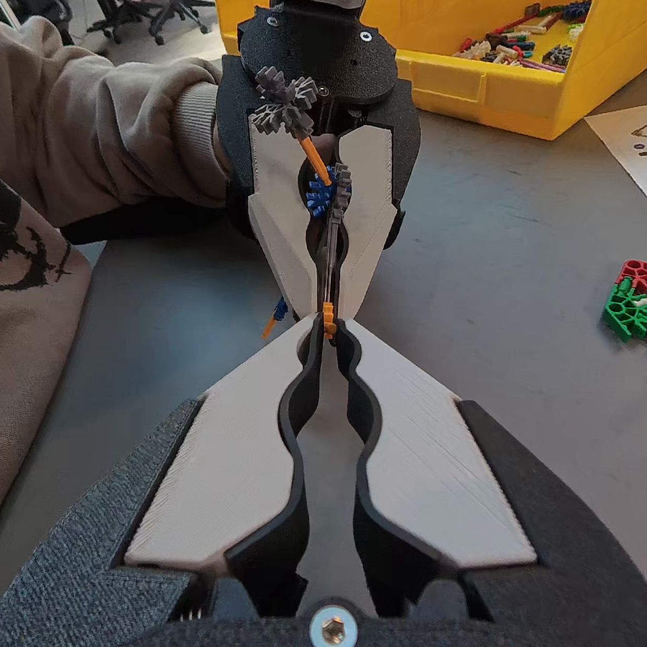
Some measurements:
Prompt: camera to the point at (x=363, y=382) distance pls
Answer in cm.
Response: 10.1 centimeters.

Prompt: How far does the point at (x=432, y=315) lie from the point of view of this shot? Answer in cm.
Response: 24.9 centimeters.

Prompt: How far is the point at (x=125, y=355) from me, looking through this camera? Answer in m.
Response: 0.279 meters.

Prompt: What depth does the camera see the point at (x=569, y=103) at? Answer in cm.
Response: 32.7 centimeters.

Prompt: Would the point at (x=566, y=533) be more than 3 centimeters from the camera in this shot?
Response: Yes.

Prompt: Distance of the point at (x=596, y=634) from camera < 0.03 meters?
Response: No.

